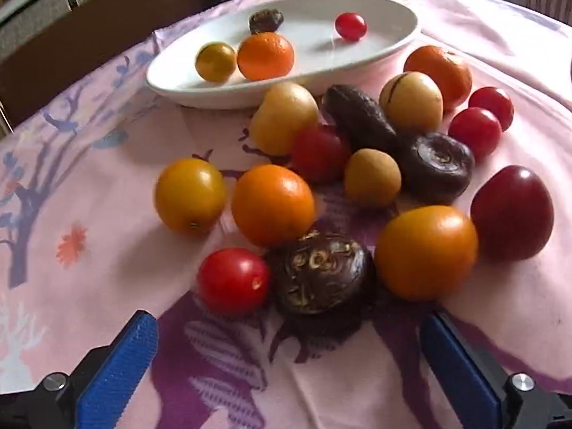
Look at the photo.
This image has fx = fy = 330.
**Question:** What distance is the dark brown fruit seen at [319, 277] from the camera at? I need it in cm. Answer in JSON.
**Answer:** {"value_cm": 11.5}

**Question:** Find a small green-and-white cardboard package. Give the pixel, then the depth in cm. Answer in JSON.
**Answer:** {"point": null, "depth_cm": null}

